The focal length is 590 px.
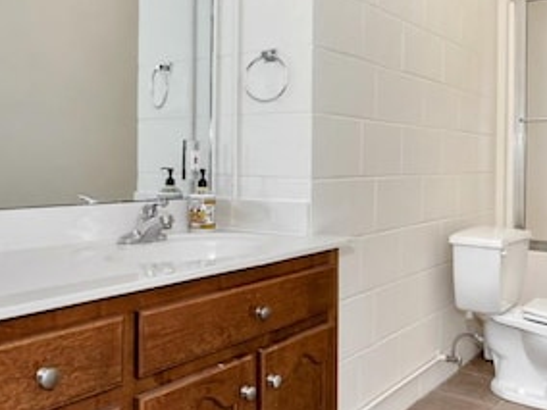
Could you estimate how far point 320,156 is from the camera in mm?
1857

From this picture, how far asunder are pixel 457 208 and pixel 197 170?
1.40m

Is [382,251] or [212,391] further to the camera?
[382,251]

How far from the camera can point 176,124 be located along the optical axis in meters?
1.94

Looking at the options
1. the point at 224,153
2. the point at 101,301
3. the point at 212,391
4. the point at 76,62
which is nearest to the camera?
the point at 101,301

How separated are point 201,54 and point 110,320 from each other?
1.11 metres

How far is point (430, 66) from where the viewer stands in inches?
97.0

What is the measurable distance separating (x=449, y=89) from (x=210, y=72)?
1.21m

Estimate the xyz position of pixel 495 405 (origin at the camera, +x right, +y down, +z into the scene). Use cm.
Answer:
(93, 82, 246)

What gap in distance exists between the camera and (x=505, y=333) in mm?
2553

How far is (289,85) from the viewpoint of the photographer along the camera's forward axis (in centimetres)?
185

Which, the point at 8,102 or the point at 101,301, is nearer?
the point at 101,301

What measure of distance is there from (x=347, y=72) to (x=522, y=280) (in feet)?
4.60

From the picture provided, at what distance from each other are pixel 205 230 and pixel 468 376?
160 cm

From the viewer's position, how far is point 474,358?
3.01 metres

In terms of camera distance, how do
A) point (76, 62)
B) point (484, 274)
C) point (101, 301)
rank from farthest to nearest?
point (484, 274) → point (76, 62) → point (101, 301)

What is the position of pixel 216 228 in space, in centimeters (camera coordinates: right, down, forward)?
(-18, 7, 199)

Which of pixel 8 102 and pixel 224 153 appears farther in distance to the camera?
pixel 224 153

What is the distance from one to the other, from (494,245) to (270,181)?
43.6 inches

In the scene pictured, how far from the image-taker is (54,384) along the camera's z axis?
106cm

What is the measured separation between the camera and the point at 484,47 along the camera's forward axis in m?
2.98

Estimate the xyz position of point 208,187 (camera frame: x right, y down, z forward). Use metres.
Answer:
(-0.21, -0.06, 2.00)

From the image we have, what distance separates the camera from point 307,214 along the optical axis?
1.83 metres
